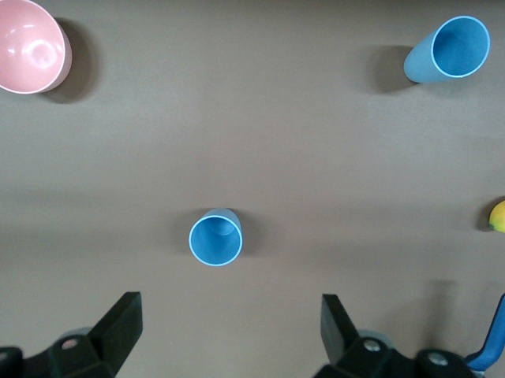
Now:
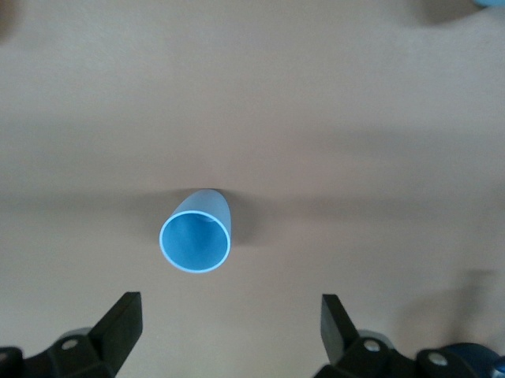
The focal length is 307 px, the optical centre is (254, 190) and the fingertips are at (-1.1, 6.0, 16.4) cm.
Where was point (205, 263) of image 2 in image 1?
[222, 259]
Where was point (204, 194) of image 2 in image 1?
[221, 209]
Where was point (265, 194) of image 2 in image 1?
[268, 213]
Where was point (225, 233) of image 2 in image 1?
[239, 234]
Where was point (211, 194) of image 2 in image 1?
[227, 210]
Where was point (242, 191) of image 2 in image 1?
[250, 211]
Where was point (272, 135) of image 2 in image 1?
[273, 168]
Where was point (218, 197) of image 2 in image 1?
[232, 213]
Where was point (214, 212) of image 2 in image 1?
[231, 218]
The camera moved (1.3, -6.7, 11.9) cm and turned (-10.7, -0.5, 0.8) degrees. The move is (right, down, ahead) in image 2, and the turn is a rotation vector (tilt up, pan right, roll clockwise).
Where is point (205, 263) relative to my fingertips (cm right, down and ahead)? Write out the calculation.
Same point in image 1: (222, 259)
Lens distortion: small
Without the rotation = (222, 259) rotated by (10.7, 0.5, -0.8) degrees = (226, 201)
Shift in y = 201 - 263 = -62 px
Pixels from centre = 201 - 190 = 11 px
Depth = (focal length · move down - pixels from centre · move ahead) / shift = (307 · (-6.7) - 11 · 11.9) / (-62) = (-2056.9 - 130.9) / (-62) = -2187.8 / (-62) = 35.3 cm
Right of the camera = (x - centre x) · depth / focal length = (205 - 254) · 35.3 / 307 = -5.6 cm
Down from the camera = (y - centre y) · depth / focal length = (263 - 190) · 35.3 / 307 = 8.4 cm
Offset = (right, down, depth) - fingertips = (-5.6, 8.4, 35.3) - (-1.1, 6.0, 16.4) = (-4.5, 2.4, 18.9) cm
Between the fingers? no
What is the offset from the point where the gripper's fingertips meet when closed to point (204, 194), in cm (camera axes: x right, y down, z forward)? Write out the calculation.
Same point in image 1: (221, 209)
Lens distortion: small
Without the rotation = (221, 209) rotated by (10.7, 0.5, -0.8) degrees = (223, 152)
Shift in y = 152 - 194 = -42 px
Pixels from centre = 152 - 190 = -38 px
Depth = (focal length · move down - pixels from centre · move ahead) / shift = (307 · (-6.7) - (-38) · 11.9) / (-42) = (-2056.9 - (-452.2)) / (-42) = -1604.7 / (-42) = 38.2 cm
Right of the camera = (x - centre x) · depth / focal length = (204 - 254) · 38.2 / 307 = -6.2 cm
Down from the camera = (y - centre y) · depth / focal length = (194 - 190) · 38.2 / 307 = 0.5 cm
Offset = (right, down, depth) - fingertips = (-6.2, 0.5, 38.2) - (-1.1, 6.0, 16.4) = (-5.1, -5.5, 21.8) cm
Between the fingers? no
